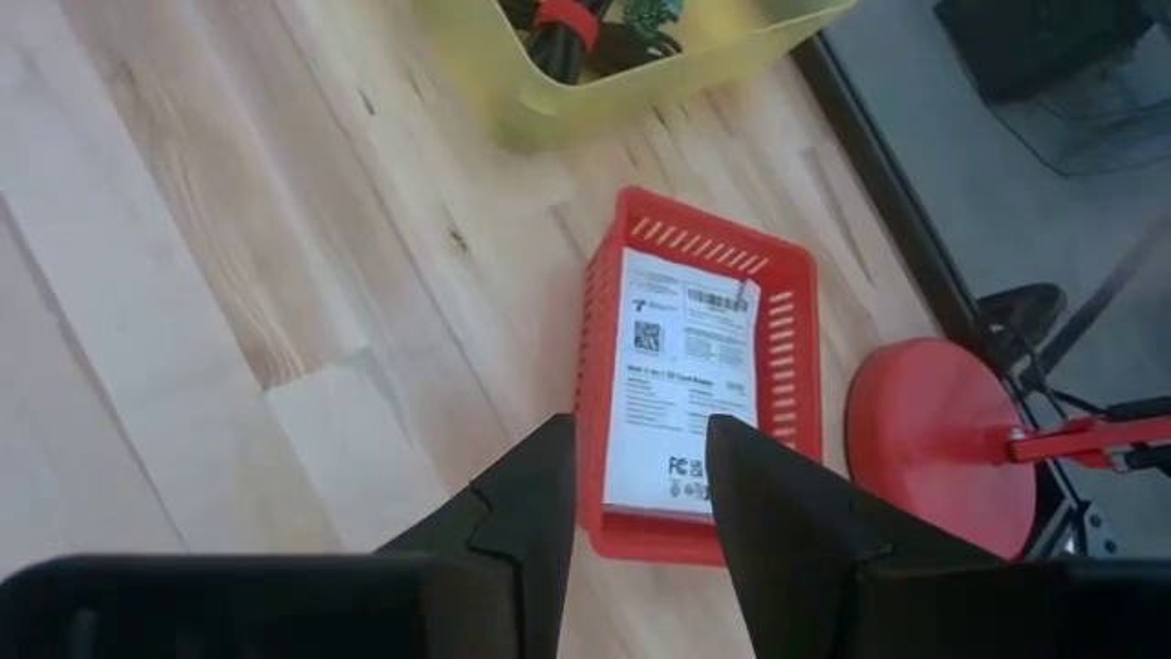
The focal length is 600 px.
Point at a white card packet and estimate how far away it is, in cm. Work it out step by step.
Pixel: (681, 381)
Edge pixels: (674, 516), (696, 268)
Size in pixels = sqrt((696 - 674)**2 + (516 - 268)**2) = 249 px
Actual size ~ 11.6 cm
Depth = focal length * actual size / size in pixels = 600 * 11.6 / 249 = 28.0 cm
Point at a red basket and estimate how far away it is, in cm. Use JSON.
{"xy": [794, 357], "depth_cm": 29.1}
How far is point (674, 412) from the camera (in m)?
0.26
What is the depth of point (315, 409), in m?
0.23
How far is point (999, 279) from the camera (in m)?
2.04
